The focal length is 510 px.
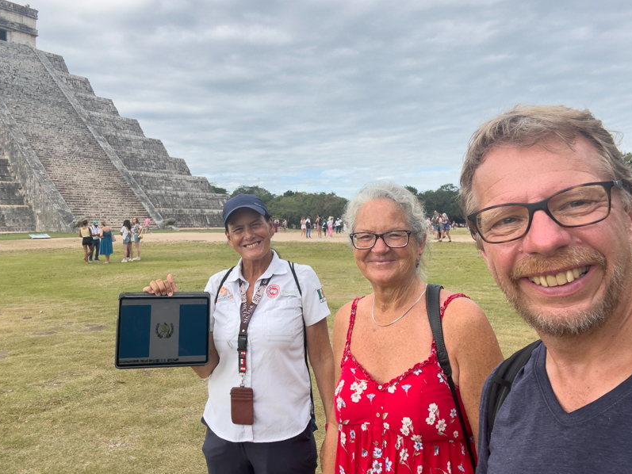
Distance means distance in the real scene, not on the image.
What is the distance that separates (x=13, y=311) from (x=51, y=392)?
438cm

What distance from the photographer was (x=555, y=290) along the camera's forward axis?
124cm

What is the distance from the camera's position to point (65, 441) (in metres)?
3.70

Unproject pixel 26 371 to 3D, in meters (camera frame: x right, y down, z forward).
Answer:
(-3.00, 1.39, 5.14)

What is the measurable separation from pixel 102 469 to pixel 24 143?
31.8 m

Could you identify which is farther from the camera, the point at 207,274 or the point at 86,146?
the point at 86,146

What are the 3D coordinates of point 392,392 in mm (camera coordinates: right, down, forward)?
(276, 563, 1856)

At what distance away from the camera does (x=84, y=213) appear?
2845 centimetres

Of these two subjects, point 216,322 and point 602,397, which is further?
point 216,322

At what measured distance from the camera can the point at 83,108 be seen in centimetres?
3759

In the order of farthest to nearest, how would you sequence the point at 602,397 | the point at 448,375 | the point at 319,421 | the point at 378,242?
the point at 319,421 > the point at 378,242 > the point at 448,375 > the point at 602,397

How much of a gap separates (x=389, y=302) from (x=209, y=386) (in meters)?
1.00

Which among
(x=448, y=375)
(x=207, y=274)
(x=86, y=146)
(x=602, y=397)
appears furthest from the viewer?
(x=86, y=146)

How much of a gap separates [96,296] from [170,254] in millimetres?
7687

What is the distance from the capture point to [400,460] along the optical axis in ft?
5.90

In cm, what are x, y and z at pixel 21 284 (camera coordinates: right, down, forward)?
(-646, 105, 1083)

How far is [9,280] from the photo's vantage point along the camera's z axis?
1152cm

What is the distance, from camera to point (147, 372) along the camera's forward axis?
5.34 meters

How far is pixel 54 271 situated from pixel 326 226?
80.1 feet

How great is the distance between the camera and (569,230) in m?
1.23

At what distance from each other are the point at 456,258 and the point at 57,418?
1350 centimetres

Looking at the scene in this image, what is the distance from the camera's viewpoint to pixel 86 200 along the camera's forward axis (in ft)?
96.8
